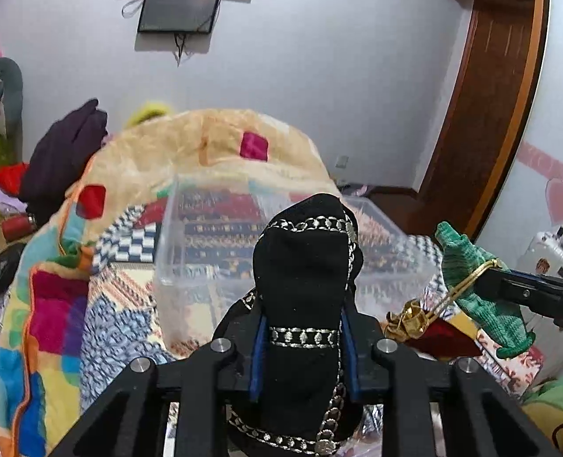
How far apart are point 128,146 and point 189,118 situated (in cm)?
19.4

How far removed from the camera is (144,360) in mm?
69

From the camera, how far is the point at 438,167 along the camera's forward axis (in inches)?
79.27

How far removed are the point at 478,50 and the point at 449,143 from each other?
0.897 meters

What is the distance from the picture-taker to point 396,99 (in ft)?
5.712

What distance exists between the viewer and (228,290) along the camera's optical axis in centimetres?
17.6

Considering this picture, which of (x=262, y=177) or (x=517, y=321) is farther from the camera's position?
(x=262, y=177)

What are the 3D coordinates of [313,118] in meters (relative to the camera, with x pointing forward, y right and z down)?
(1.657, 0.202, -0.717)

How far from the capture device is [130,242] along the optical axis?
0.951 feet

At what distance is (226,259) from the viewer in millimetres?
308

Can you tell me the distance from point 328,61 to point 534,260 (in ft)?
5.034

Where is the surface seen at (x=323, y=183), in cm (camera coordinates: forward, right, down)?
(79.6, 12.5, -13.4)

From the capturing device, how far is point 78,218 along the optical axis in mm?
478

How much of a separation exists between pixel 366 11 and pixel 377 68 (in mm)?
429

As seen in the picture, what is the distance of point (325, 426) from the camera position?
0.083m

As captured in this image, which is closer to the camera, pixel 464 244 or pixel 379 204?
pixel 464 244

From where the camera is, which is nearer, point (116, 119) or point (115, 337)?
point (115, 337)

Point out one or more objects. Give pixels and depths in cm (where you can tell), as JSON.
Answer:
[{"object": "clear plastic bin", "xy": [199, 245]}, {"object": "door", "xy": [477, 117], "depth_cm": 156.2}]
